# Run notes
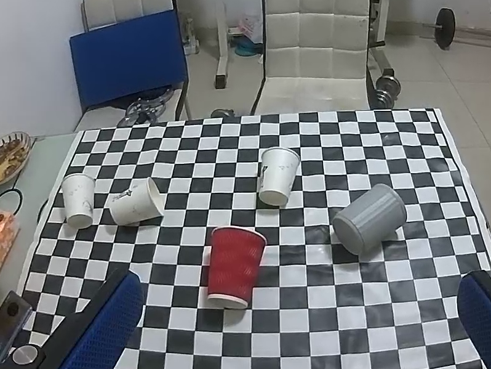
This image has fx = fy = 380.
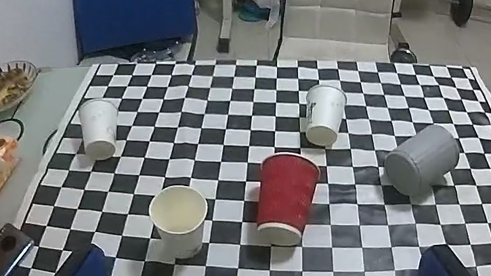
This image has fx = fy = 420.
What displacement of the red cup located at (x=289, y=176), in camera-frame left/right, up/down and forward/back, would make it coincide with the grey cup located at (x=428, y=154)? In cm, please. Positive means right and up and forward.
(+22.6, +2.7, +3.6)

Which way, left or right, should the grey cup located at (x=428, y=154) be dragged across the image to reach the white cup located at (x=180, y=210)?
left

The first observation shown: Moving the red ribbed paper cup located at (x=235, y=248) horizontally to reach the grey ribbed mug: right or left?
right

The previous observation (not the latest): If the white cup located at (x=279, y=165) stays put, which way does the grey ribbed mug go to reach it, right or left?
left

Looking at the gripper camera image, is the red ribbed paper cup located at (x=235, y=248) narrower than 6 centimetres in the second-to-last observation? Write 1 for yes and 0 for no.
0

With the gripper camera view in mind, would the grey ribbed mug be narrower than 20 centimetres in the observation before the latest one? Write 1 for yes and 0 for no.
1

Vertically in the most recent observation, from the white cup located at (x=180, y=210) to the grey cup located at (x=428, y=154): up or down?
up

